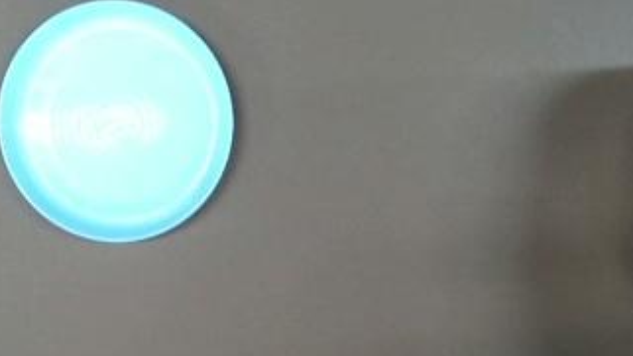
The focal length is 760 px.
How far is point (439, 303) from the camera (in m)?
0.625
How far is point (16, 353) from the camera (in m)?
0.641
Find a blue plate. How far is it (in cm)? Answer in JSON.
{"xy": [115, 118], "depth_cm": 60.2}
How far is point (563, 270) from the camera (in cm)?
61.8
